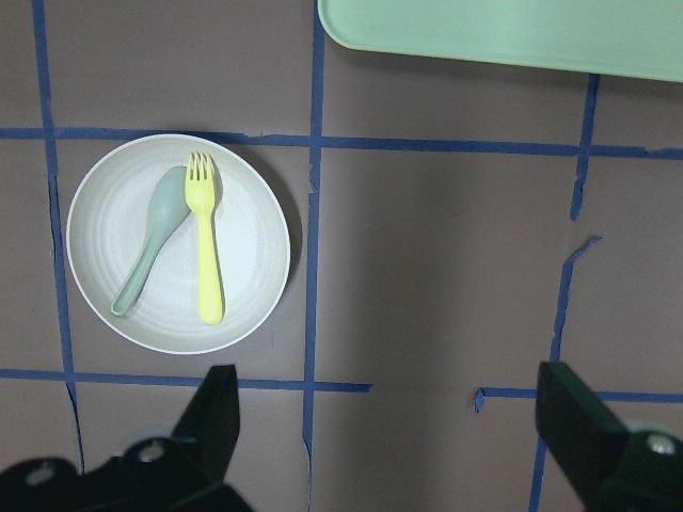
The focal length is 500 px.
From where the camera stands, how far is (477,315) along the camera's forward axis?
48.0 centimetres

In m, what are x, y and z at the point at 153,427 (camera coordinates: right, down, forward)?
(-0.203, 0.178, 0.513)

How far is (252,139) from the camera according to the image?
1.472ft

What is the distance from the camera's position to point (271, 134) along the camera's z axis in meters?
0.447

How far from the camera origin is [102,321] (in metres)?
0.490

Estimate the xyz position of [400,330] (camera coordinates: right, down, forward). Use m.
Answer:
(0.049, 0.074, 0.485)

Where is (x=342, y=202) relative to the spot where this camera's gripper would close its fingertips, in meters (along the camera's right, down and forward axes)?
(-0.019, -0.087, 0.300)

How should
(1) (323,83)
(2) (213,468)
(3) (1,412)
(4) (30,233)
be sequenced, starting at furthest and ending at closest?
(3) (1,412), (4) (30,233), (1) (323,83), (2) (213,468)

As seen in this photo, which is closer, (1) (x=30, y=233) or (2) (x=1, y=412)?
(1) (x=30, y=233)

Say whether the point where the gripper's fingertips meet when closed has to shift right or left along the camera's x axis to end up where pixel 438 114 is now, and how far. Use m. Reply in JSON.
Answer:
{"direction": "right", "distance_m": 0.066}

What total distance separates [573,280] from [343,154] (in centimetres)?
24.7

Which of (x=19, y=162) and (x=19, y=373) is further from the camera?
(x=19, y=373)

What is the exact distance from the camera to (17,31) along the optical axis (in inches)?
16.80

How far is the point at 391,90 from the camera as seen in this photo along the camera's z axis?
0.435 m

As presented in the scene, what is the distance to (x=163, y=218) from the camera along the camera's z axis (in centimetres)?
44.5

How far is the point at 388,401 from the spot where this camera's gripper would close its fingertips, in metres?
0.361

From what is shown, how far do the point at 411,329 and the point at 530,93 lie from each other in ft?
0.786

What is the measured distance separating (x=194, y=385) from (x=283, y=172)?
9.19 inches

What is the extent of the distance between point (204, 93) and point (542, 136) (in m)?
0.301

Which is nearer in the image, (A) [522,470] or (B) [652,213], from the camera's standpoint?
(B) [652,213]

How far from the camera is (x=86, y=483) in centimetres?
9.8

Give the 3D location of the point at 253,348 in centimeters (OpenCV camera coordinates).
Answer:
(-9.6, 9.3, 49.4)

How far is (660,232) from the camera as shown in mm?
461

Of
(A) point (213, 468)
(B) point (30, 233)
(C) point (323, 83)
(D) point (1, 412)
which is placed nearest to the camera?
(A) point (213, 468)

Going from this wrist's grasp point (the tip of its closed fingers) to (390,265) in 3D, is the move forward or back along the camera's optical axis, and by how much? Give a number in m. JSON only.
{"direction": "forward", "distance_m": 0.312}

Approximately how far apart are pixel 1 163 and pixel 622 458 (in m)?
0.530

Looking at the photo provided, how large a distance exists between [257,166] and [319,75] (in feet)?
0.321
